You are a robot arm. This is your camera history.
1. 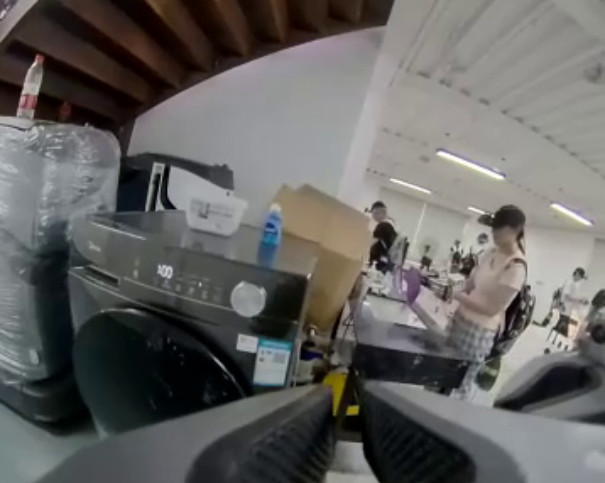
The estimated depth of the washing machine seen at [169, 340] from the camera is 0.46 m.
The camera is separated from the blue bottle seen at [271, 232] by 0.73 m.
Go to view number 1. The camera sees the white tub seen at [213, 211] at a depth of 0.68 m.
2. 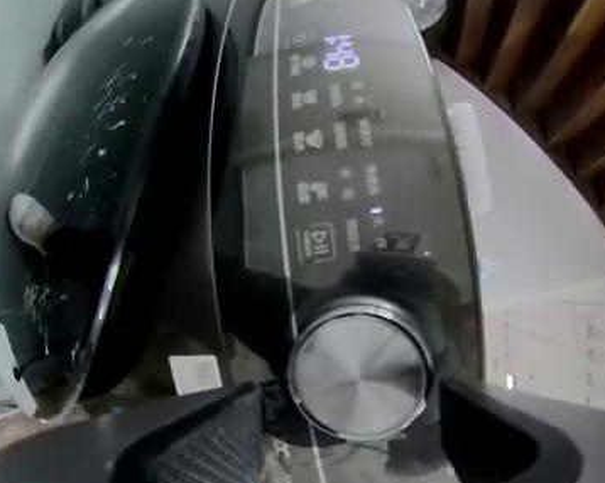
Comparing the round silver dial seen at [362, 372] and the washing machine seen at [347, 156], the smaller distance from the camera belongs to the round silver dial.
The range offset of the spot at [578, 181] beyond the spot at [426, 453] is 0.94 m.
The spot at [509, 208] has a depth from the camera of 1.26 m.
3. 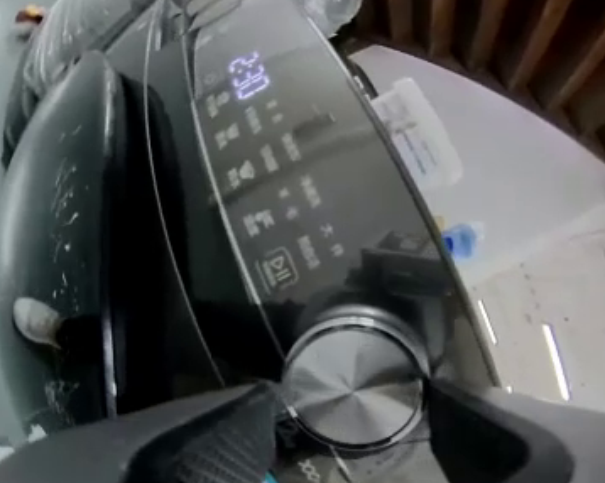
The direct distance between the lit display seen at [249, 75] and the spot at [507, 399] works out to 0.20 m.
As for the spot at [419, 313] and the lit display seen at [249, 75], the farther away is the lit display seen at [249, 75].
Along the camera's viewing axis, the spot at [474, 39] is 1.04 m out.
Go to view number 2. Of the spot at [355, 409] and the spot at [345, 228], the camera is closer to the spot at [355, 409].
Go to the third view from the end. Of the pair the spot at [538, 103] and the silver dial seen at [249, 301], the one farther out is the spot at [538, 103].
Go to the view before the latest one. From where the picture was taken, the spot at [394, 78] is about 0.13 m away.
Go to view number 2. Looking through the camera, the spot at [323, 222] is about 0.12 m away.
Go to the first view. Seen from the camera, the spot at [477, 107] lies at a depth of 2.31 m.
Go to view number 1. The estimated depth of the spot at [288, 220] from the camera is 1.26 m.
